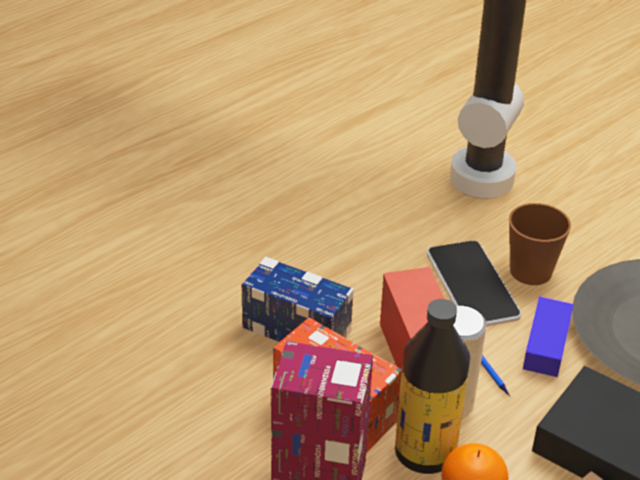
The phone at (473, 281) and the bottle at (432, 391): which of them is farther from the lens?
the phone
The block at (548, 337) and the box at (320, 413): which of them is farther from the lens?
the block
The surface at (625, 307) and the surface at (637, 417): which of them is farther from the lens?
the surface at (625, 307)
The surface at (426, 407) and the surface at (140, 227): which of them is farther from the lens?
the surface at (140, 227)
